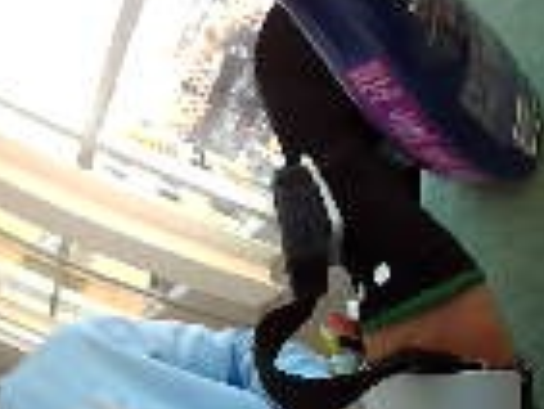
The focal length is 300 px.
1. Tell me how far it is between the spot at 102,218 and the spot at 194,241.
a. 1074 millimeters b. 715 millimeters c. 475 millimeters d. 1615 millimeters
c. 475 millimeters
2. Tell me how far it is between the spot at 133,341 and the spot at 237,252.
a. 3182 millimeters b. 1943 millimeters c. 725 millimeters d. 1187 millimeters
d. 1187 millimeters
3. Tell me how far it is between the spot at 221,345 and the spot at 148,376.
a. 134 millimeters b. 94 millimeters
a. 134 millimeters
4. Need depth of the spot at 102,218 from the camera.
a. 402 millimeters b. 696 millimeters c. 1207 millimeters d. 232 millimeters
c. 1207 millimeters
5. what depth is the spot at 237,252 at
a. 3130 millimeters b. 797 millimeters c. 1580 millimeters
c. 1580 millimeters
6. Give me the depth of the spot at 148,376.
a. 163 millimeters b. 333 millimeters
b. 333 millimeters
